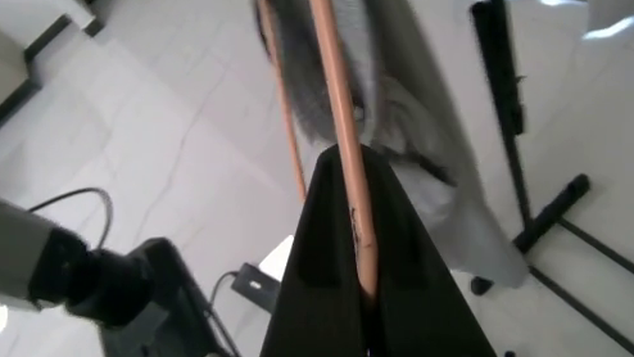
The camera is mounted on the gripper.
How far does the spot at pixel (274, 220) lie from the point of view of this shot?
About 152.3 cm.

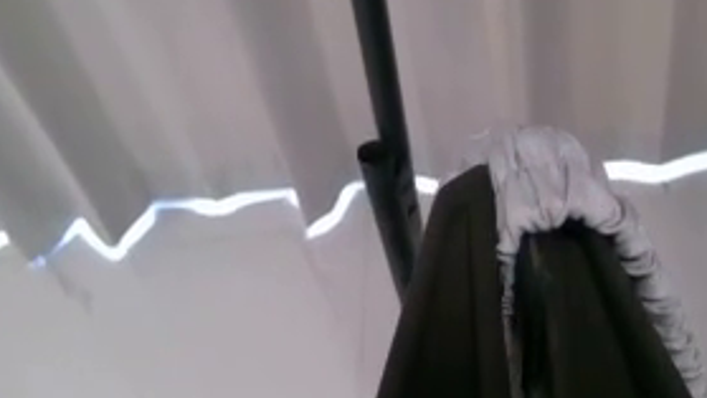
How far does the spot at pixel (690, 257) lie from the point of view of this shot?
About 135.4 cm.

